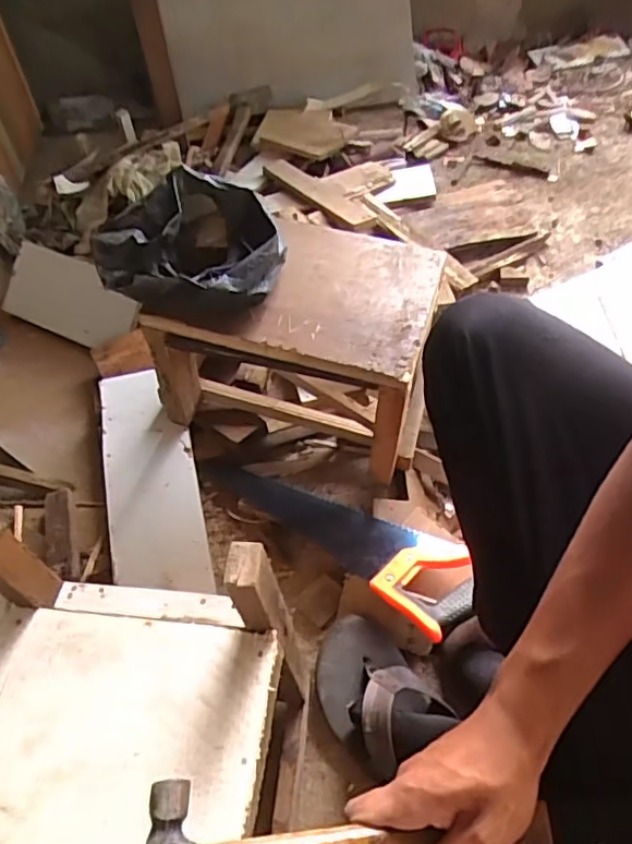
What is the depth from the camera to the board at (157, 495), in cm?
85.0
